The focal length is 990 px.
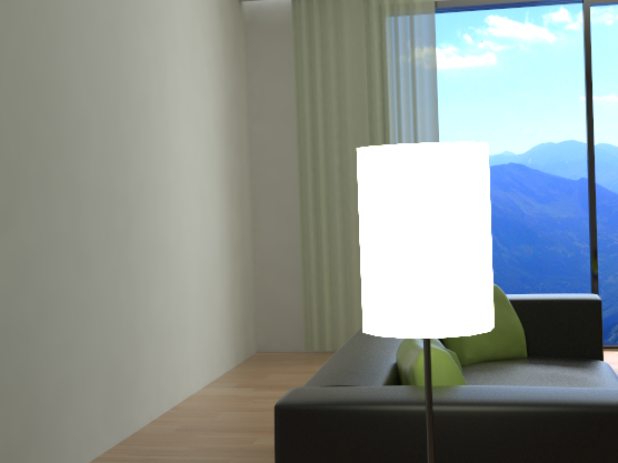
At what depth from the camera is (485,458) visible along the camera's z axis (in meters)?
2.37

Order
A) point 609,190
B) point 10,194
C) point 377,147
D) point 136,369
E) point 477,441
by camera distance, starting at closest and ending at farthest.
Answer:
point 377,147
point 477,441
point 10,194
point 136,369
point 609,190

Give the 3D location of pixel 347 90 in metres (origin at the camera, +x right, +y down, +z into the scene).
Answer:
(0.27, -0.99, 6.93)

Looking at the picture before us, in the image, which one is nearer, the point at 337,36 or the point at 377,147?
the point at 377,147

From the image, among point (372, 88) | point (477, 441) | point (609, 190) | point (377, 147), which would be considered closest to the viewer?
point (377, 147)

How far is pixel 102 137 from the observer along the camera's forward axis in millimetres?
4602

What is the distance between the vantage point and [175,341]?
5.52 meters

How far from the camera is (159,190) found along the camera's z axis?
533 cm

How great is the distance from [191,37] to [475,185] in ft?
13.8

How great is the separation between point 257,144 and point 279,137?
176 millimetres

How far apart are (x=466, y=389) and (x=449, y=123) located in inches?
420

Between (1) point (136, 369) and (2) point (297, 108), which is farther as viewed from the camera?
(2) point (297, 108)

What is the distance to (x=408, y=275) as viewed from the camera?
2004 mm

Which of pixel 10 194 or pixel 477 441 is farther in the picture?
pixel 10 194

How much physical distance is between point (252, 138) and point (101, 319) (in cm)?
296

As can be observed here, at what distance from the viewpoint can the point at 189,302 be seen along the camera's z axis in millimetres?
5787

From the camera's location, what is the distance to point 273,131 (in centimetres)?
720

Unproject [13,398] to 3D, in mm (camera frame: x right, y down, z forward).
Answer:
(-1112, 628, 3719)

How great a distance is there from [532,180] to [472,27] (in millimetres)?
2156

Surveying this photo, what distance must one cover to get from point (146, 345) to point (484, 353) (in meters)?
1.76

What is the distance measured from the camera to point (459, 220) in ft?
6.57

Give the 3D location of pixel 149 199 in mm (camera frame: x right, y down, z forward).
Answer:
(-839, -170, 5180)

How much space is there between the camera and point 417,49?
682 centimetres
